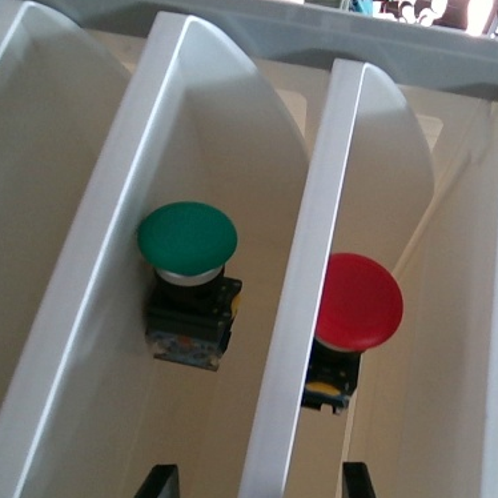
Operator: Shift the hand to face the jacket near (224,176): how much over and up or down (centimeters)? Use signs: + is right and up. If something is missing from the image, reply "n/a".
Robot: n/a
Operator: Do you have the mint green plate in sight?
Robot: No.
